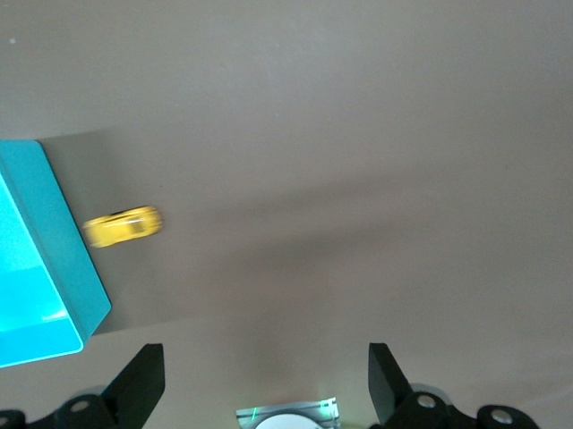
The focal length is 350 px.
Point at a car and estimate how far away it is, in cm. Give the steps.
Position in the image: (124, 227)
Edges: (119, 213), (127, 240)
Apparent size = sqrt((127 - 119)^2 + (240 - 213)^2) = 28 px
Physical size ≈ 4.5 cm
Distance = focal length * physical size / apparent size = 350 * 4.5 / 28 = 56.2 cm
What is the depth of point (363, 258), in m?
0.554
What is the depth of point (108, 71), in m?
0.485
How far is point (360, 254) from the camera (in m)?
0.552
